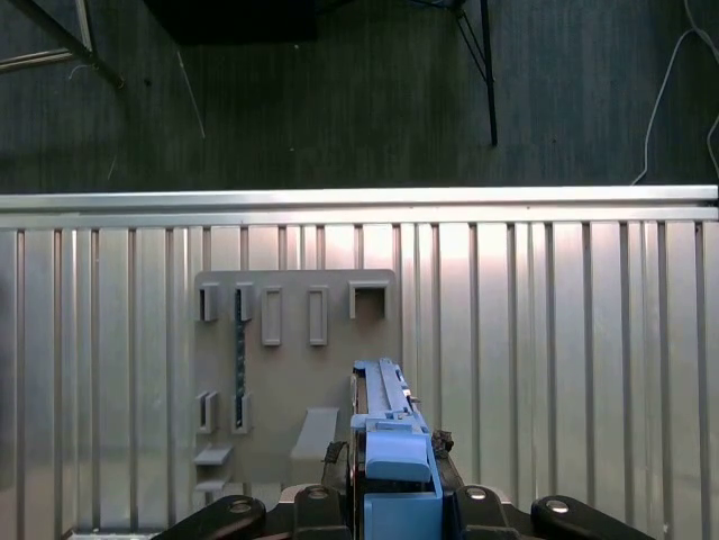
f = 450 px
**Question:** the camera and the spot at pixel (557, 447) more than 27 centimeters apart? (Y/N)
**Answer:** Y

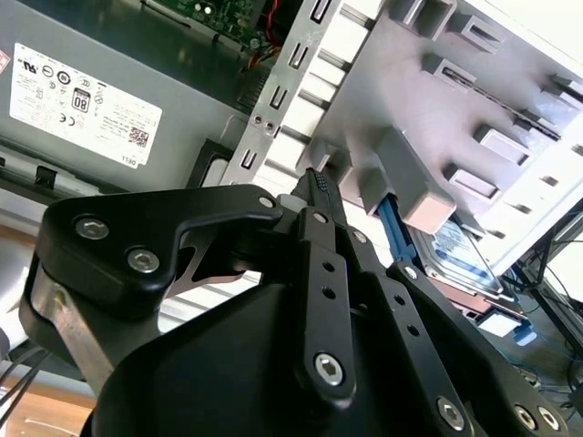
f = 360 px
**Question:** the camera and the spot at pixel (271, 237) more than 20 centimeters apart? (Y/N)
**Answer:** N

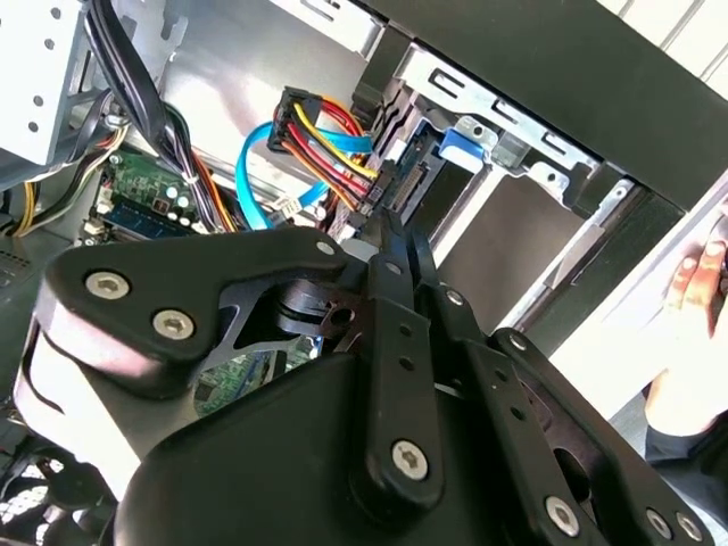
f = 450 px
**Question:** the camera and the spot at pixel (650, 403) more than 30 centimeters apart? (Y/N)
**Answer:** Y

